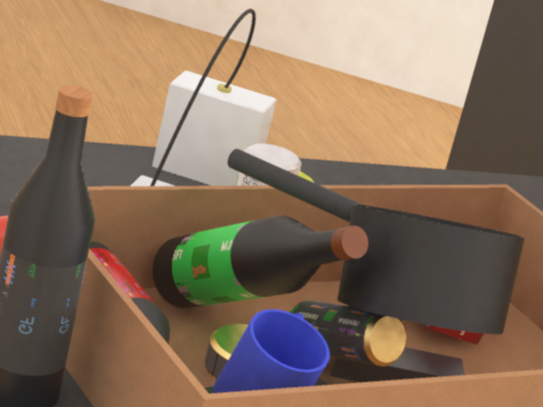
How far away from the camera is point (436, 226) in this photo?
1637 mm

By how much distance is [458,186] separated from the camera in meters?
2.025

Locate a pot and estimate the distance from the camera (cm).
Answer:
(411, 259), 164.3 cm

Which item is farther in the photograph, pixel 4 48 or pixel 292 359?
pixel 4 48

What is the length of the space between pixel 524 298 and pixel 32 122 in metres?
2.165

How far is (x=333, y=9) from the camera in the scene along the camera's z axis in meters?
4.778

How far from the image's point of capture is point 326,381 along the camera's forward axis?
1776mm

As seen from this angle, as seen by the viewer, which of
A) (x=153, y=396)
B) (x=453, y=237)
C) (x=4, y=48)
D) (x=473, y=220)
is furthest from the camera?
(x=4, y=48)

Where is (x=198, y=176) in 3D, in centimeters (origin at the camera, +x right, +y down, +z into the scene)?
(-9.0, -3.3, 217.1)

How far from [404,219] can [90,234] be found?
0.978ft

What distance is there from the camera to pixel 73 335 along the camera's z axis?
1674 mm

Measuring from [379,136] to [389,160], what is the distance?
157 mm

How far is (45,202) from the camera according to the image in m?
1.524

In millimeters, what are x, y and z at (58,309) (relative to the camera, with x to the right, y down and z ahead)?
(-189, 94, 1562)

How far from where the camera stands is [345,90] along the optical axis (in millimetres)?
4699

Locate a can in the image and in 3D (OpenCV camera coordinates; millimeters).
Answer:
(355, 331), at (81, 124, 1700)

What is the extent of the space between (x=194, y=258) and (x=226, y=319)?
0.364ft

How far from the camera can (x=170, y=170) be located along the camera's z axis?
2.178 metres

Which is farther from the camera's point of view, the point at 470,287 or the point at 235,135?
the point at 235,135
